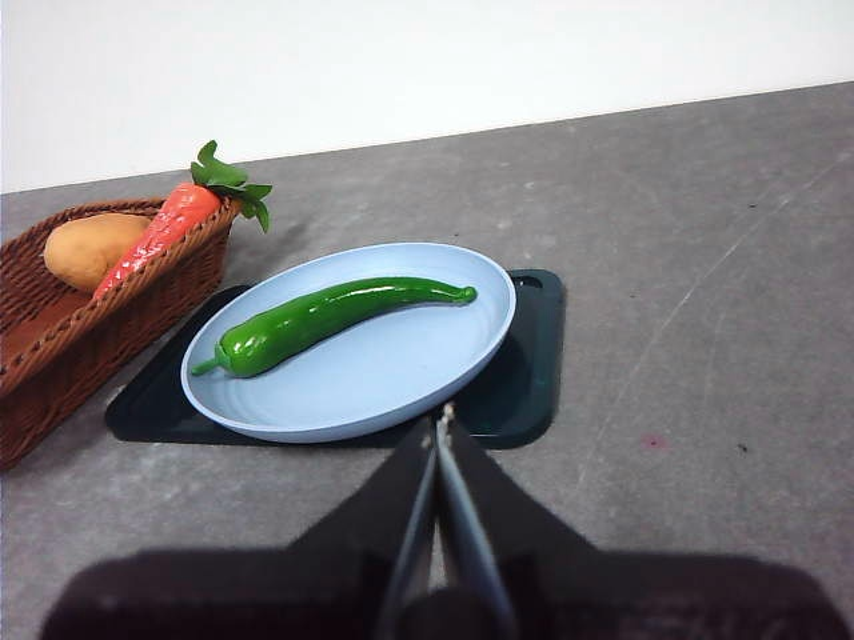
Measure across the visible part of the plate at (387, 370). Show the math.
Real size ≈ 18.8 cm
Opposite edges: (187, 398), (514, 289)
Size in pixels = √((514 - 187)² + (398 - 289)²) = 345 px
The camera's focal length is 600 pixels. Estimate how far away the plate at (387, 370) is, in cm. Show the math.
Depth = focal length × real size / size in pixels = 600 × 18.8 / 345 = 32.7 cm
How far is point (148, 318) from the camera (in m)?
0.416
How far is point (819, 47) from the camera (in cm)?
61.5
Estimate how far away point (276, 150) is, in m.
0.791
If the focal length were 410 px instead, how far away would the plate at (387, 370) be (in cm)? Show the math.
Depth = focal length × real size / size in pixels = 410 × 18.8 / 345 = 22.3 cm
